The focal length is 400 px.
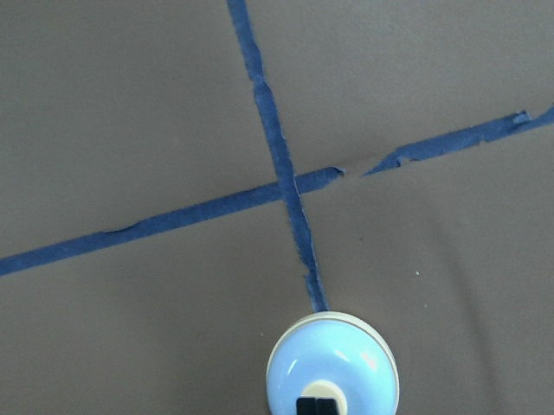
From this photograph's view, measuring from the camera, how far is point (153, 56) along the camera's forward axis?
229 mm

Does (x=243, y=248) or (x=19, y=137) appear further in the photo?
(x=19, y=137)

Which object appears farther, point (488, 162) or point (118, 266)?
point (118, 266)

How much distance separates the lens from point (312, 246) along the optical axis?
8.37 inches

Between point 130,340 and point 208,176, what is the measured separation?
0.10m

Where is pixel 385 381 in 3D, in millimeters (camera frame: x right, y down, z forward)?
(48, 79, 180)

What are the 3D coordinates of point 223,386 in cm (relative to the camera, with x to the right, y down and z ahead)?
(-3.0, 9.8, 21.7)

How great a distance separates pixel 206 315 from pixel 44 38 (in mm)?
191

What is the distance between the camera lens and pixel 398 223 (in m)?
0.21

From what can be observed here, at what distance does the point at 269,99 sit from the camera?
0.22m

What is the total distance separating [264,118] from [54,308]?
0.16m

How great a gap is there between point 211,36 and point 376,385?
198 millimetres

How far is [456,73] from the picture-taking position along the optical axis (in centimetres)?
20.5

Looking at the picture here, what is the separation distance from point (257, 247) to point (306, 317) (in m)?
0.04

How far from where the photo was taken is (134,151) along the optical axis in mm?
229

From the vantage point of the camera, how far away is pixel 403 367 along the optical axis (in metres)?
0.20

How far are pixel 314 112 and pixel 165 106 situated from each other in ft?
0.28

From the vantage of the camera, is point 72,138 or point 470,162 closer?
point 470,162

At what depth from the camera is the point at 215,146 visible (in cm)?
22.2

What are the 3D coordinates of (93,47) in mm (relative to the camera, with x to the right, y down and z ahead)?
(-109, -93, 235)

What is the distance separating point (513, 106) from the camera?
0.20 m
